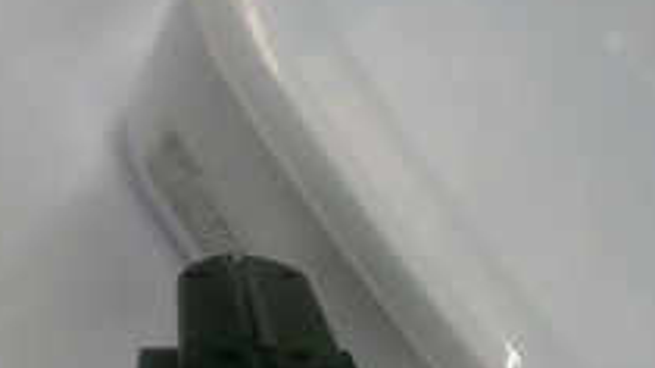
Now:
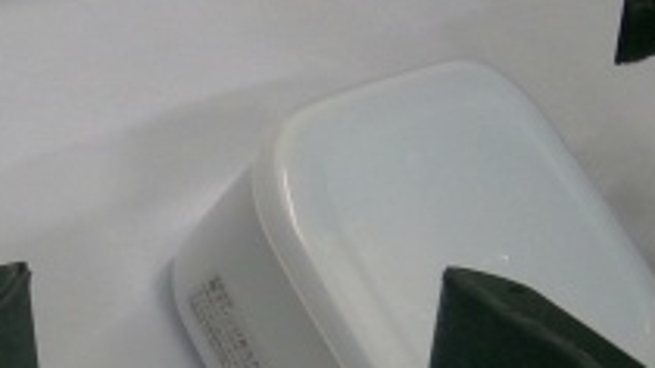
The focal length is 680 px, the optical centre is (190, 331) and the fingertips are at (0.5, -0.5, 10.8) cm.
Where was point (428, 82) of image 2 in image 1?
out of view
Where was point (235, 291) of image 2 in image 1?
[195, 149]
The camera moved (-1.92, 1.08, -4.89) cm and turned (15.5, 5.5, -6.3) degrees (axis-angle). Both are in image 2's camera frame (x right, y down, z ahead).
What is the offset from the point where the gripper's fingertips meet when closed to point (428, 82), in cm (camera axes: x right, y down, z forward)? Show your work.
Match in image 1: out of view, so can't triangulate
Depth: about 18.6 cm
Right of the camera = (x - centre x) * depth / focal length = (428 - 190) * 18.6 / 680 = 6.5 cm
Down from the camera = (y - centre y) * depth / focal length = (82 - 331) * 18.6 / 680 = -6.8 cm
From the fingertips = (right, down, depth) - fingertips = (6.5, -6.8, 18.6) - (0.5, -0.5, 10.8) = (6.0, -6.3, 7.8) cm
Would closing now pinch that exact spot? no
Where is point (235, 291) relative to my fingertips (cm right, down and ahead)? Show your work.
Match in image 1: (195, 149)
Lens distortion: small
With the camera's turn undone = (195, 149) rotated by (-15.5, -5.5, 6.3) degrees = (140, 335)
Shift in x = 140 - 235 = -95 px
Pixels from centre = 140 - 190 = -50 px
Depth = (focal length * move right - pixels from centre * move ahead) / shift = (680 * (-1.92) - (-50) * (-4.89)) / (-95) = (-1305.6 - 244.5) / (-95) = -1550.1 / (-95) = 16.3 cm
Right of the camera = (x - centre x) * depth / focal length = (235 - 190) * 16.3 / 680 = 1.1 cm
Down from the camera = (y - centre y) * depth / focal length = (291 - 331) * 16.3 / 680 = -1.0 cm
From the fingertips = (right, down, depth) - fingertips = (1.1, -1.0, 16.3) - (0.5, -0.5, 10.8) = (0.6, -0.5, 5.5) cm
Would closing now pinch that exact spot? no
